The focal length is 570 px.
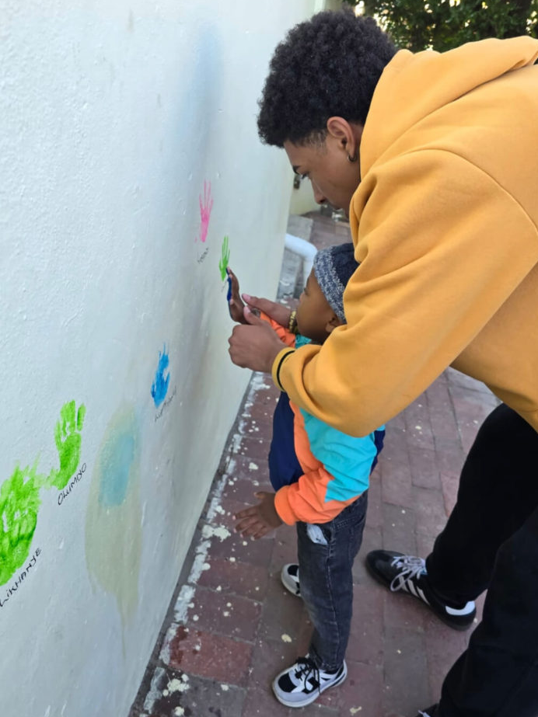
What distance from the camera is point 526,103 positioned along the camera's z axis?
811 mm

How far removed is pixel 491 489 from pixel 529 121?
129 centimetres

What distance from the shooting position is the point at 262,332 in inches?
56.4

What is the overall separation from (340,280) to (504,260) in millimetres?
443

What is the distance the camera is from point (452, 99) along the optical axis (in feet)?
2.90

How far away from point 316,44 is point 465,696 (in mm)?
1575

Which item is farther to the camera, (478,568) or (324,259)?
(478,568)

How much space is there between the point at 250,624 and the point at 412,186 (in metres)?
1.63

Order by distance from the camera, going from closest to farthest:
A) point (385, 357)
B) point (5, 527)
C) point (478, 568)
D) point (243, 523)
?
point (5, 527)
point (385, 357)
point (243, 523)
point (478, 568)

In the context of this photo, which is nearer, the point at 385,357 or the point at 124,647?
the point at 385,357

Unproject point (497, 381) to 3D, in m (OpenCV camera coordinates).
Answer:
(0.44, 0.04, 1.09)

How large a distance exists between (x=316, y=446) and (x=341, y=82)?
0.79m

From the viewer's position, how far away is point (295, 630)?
195 cm

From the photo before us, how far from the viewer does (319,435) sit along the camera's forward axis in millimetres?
1346

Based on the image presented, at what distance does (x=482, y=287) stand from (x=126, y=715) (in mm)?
1516

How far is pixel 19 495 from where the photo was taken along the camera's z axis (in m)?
0.74

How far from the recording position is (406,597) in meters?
2.14

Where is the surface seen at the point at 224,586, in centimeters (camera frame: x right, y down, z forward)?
(-16, 82, 205)

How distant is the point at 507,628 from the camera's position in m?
1.34

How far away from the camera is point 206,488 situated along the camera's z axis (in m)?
2.28

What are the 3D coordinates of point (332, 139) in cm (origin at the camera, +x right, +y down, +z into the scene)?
(13, -45, 116)

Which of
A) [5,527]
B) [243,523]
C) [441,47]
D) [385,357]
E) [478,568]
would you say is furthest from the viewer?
[441,47]

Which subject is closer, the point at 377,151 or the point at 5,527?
the point at 5,527
